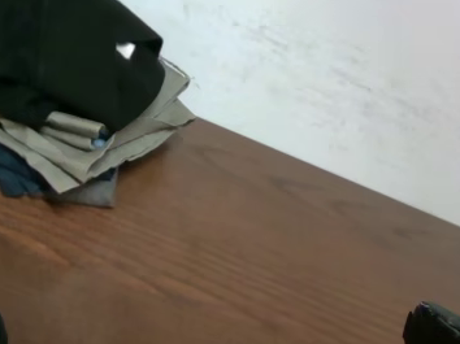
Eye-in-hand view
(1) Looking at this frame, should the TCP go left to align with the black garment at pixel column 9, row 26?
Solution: yes
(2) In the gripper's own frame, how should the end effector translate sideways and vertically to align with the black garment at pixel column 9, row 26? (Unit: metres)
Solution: Go 0.154 m left and 0.034 m up.
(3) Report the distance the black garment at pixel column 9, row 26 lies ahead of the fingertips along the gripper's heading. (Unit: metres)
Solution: Around 0.275 m to go.
